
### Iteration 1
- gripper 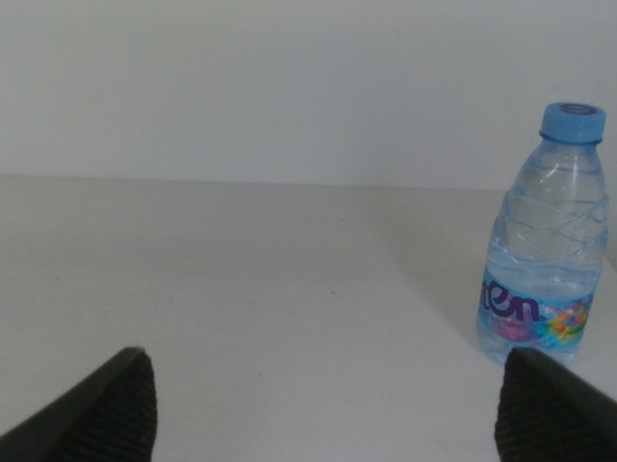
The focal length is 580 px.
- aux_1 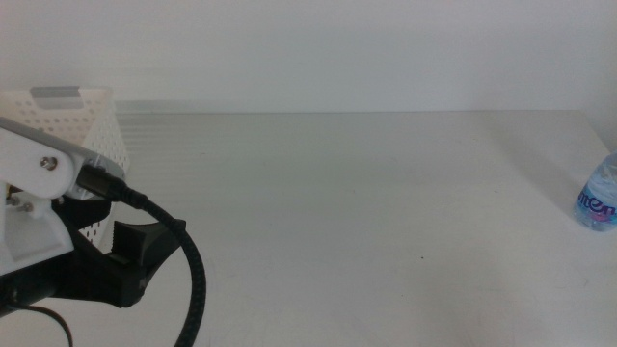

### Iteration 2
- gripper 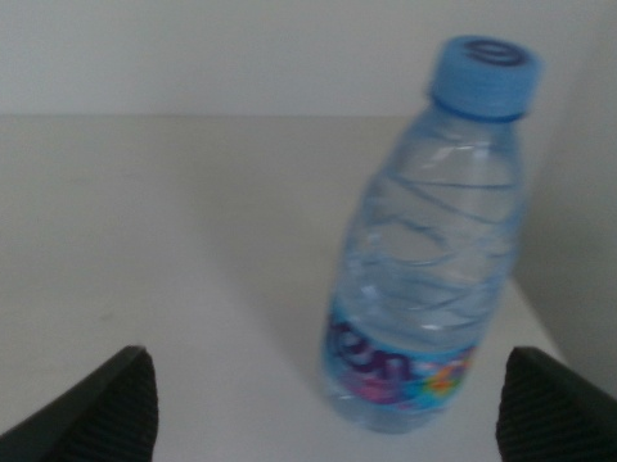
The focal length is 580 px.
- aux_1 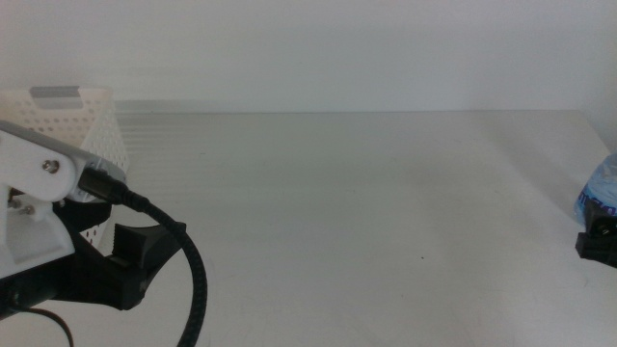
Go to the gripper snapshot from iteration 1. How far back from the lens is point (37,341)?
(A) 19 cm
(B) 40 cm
B
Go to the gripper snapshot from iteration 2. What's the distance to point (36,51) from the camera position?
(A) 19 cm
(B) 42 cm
B
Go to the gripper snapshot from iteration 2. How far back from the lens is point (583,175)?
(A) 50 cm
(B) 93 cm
A
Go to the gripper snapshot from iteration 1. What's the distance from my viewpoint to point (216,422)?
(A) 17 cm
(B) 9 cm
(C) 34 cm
C
